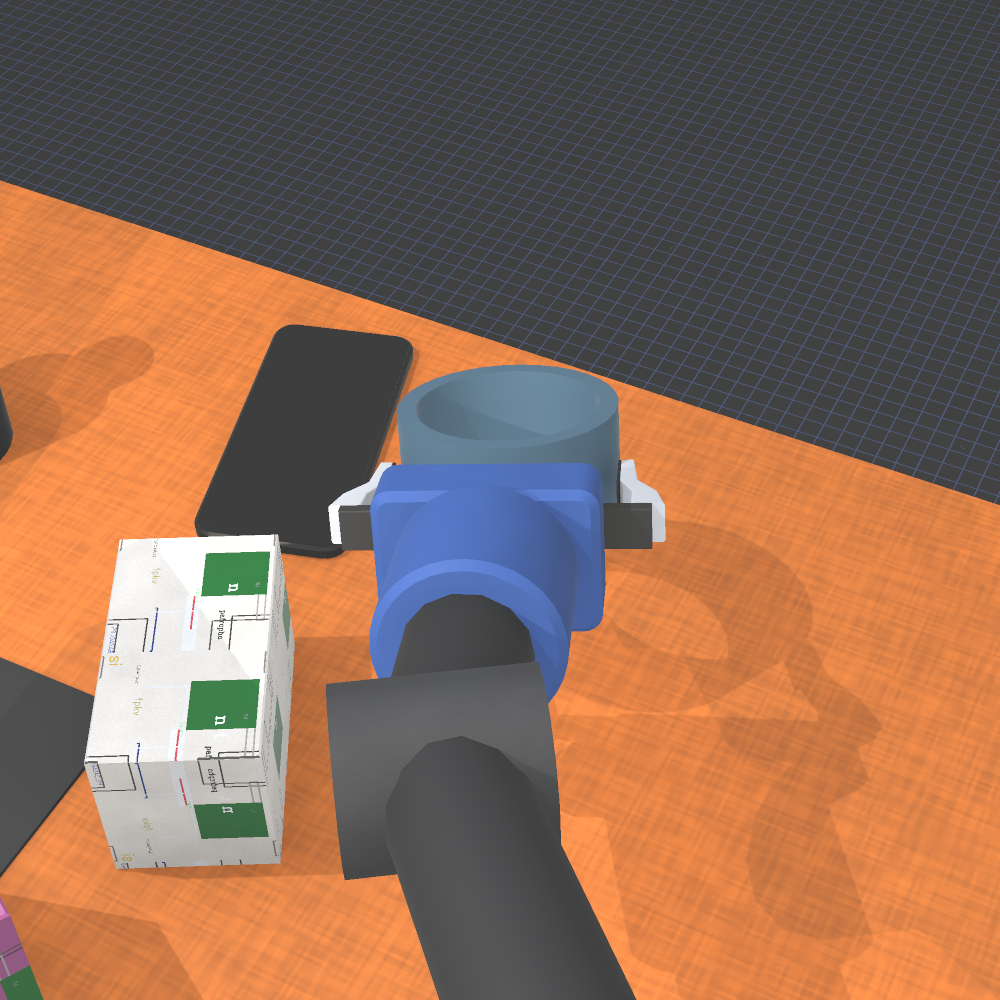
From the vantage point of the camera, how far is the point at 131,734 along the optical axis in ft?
2.32

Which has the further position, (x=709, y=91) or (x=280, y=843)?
(x=709, y=91)

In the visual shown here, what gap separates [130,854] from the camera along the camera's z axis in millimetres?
745

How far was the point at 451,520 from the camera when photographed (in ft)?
2.07

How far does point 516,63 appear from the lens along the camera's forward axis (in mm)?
2844

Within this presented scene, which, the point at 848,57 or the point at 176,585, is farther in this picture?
the point at 848,57

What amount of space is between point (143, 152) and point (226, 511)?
192.6 cm

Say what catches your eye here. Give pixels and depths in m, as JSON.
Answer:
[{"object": "box", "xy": [194, 703], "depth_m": 0.718}]

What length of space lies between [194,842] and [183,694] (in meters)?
0.07

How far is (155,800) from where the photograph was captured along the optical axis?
0.72 m

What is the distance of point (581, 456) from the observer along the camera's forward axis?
72.0 centimetres

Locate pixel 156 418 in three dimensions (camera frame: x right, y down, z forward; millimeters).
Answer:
(-178, -42, 942)

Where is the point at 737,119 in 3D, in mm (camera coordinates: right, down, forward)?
(357, -571, 2729)

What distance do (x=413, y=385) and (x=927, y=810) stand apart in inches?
13.84

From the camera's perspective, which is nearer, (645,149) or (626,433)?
(626,433)

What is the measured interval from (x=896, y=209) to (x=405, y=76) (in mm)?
792

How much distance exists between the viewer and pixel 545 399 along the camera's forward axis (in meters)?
0.79

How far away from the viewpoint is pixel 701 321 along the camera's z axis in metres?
2.41
